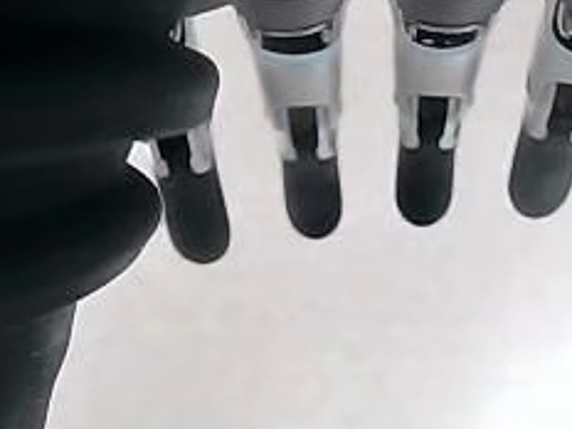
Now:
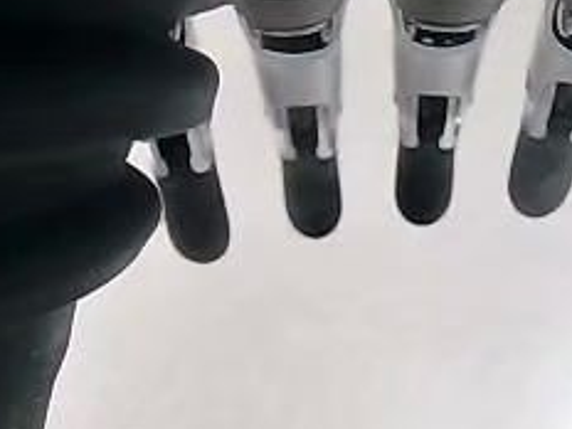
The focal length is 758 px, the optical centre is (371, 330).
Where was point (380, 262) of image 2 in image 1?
[239, 257]
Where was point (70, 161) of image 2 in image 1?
on the gripper
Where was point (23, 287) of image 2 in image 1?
on the gripper
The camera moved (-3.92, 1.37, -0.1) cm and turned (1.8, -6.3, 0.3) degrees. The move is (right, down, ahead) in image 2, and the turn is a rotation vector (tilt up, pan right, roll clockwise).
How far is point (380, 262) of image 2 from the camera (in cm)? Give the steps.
Same point in image 1: (239, 257)
Lens distortion: small
With the camera's turn undone = (239, 257) rotated by (-1.8, 6.3, -0.3) degrees = (324, 282)
Shift in x = 324 - 380 = -56 px
Pixels from centre = 324 - 371 = -47 px
Depth = (focal length · move right - pixels from centre · move ahead) / shift = (758 · (-3.92) - (-47) · (-0.1)) / (-56) = (-2971.36 - 4.7) / (-56) = -2976.06 / (-56) = 53.1 cm
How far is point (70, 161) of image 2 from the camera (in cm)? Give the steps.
Same point in image 1: it moves with the camera, so can't triangulate
Depth by eye ≈ 5.5 cm
